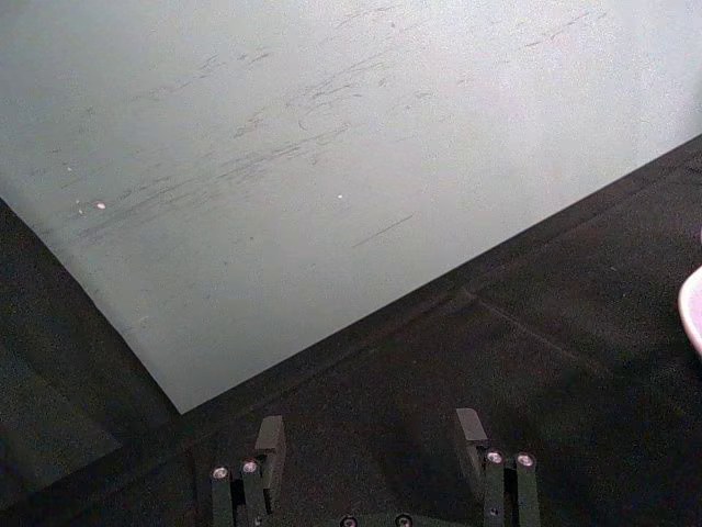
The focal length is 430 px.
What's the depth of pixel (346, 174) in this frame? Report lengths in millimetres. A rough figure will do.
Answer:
710
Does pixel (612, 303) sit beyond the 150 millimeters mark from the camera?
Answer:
yes
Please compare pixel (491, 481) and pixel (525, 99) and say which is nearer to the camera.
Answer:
pixel (491, 481)
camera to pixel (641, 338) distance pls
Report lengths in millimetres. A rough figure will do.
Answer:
304
